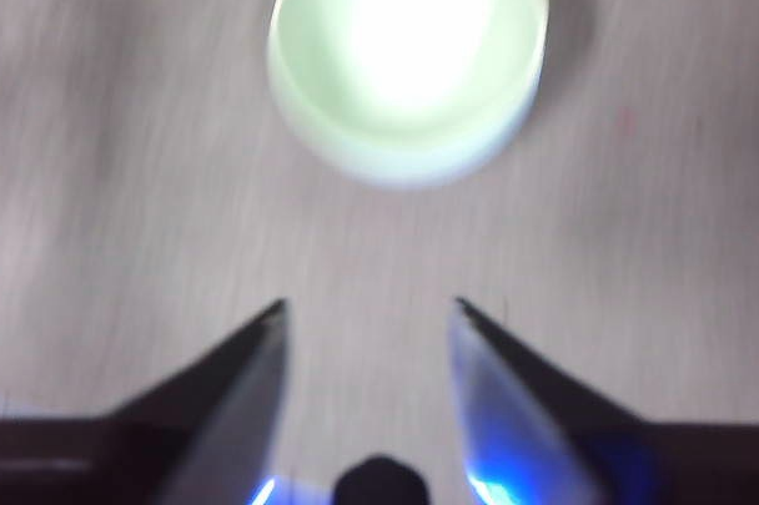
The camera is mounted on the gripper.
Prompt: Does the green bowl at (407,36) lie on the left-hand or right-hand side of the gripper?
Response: Going by the photo, right.

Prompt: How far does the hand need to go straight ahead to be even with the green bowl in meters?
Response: Looks like 0.237 m.

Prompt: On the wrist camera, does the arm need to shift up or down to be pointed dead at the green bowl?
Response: That's a move up.

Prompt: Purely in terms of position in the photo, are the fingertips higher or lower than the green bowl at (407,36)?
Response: The fingertips are lower in the photo.

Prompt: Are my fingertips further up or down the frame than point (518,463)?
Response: The fingertips are further up in the frame.

